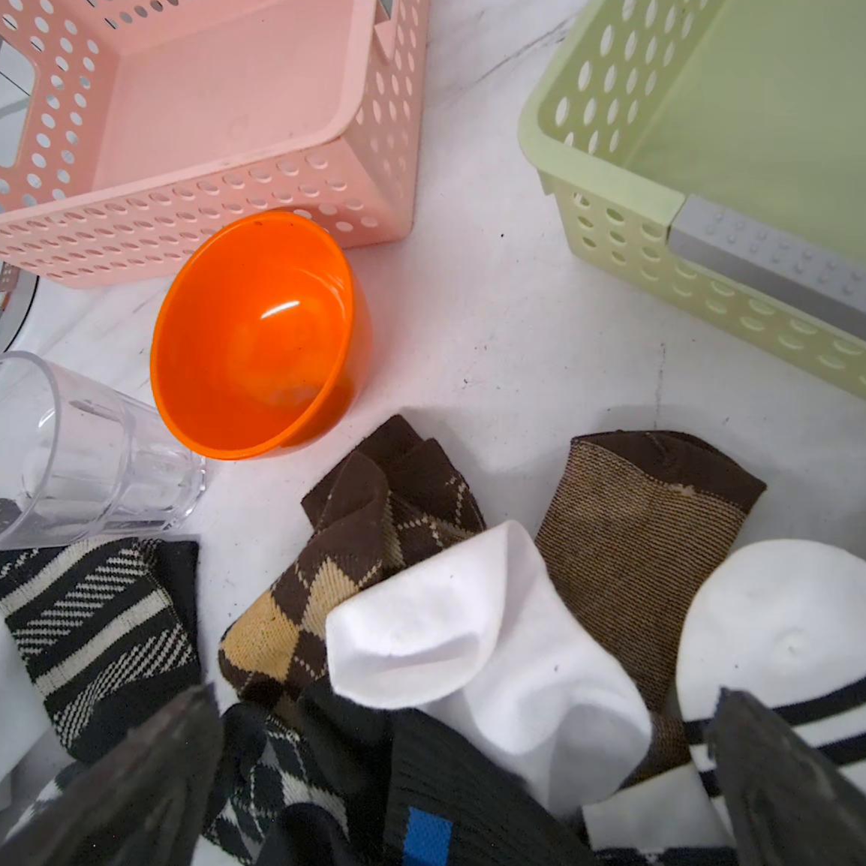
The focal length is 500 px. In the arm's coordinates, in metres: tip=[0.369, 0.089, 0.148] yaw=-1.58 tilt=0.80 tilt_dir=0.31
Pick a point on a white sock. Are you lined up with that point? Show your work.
White sock: pixel (463, 640)
Where the gripper would land if lowered straight down: (534, 668)
Offset right in the picture ≈ -0.027 m
Offset up in the picture ≈ 0.006 m
Picture right, in the arm's axes = (cos(yaw), sin(yaw)) = (cos(-1.58), sin(-1.58)) = (-0.009, -1.000)
Picture up, in the arm's axes = (-sin(yaw), cos(yaw)) = (1.000, -0.009)
Move = offset right × picture right + offset up × picture up = -0.027 × (-0.009, -1.000) + 0.006 × (1.000, -0.009) = (0.006, 0.027) m
Target = tip + move = (0.369, 0.089) + (0.006, 0.027) = (0.375, 0.116) m
Distance to move = √(0.006² + 0.027²) = 0.028 m
Lined up (within 0.02 m)? 0.028 ≥ 0.02, so no
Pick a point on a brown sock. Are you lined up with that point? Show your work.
Brown sock: pixel (407, 483)
Where the gripper would land if lowered straight down: (534, 668)
Offset right in the picture ≈ -0.065 m
Offset up in the picture ≈ 0.065 m
Picture right, in the arm's axes = (cos(yaw), sin(yaw)) = (cos(-1.58), sin(-1.58)) = (-0.009, -1.000)
Picture up, in the arm's axes = (-sin(yaw), cos(yaw)) = (1.000, -0.009)
Move = offset right × picture right + offset up × picture up = -0.065 × (-0.009, -1.000) + 0.065 × (1.000, -0.009) = (0.066, 0.064) m
Target = tip + move = (0.369, 0.089) + (0.066, 0.064) = (0.435, 0.153) m
Distance to move = √(0.066² + 0.064²) = 0.092 m
Lined up (within 0.02 m)? 0.092 ≥ 0.02, so no
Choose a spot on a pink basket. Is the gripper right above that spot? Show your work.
Pink basket: pixel (223, 102)
Where the gripper would land if lowered straight down: (534, 668)
Offset right in the picture ≈ -0.218 m
Offset up in the picture ≈ 0.326 m
Picture right, in the arm's axes = (cos(yaw), sin(yaw)) = (cos(-1.58), sin(-1.58)) = (-0.009, -1.000)
Picture up, in the arm's axes = (-sin(yaw), cos(yaw)) = (1.000, -0.009)
Move = offset right × picture right + offset up × picture up = -0.218 × (-0.009, -1.000) + 0.326 × (1.000, -0.009) = (0.328, 0.215) m
Target = tip + move = (0.369, 0.089) + (0.328, 0.215) = (0.697, 0.304) m
Distance to move = √(0.328² + 0.215²) = 0.392 m
Lined up (within 0.02 m)? 0.392 ≥ 0.02, so no
